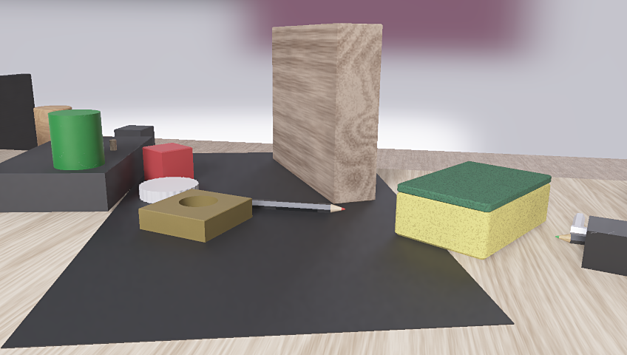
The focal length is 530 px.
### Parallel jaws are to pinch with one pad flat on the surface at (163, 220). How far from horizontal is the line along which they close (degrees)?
roughly 0°

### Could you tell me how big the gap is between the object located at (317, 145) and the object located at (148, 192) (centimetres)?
roughly 11 cm

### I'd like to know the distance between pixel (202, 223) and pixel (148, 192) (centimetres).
roughly 12 cm

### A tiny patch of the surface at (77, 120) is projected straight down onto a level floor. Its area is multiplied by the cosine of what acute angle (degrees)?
roughly 90°

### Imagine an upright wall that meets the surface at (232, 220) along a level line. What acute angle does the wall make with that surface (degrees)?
roughly 0°

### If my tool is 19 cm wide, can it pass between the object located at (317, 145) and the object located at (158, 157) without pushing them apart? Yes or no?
no

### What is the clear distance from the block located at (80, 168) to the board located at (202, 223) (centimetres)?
roughly 5 cm

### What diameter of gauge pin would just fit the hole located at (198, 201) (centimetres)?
roughly 3 cm

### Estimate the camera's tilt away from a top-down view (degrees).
roughly 76°

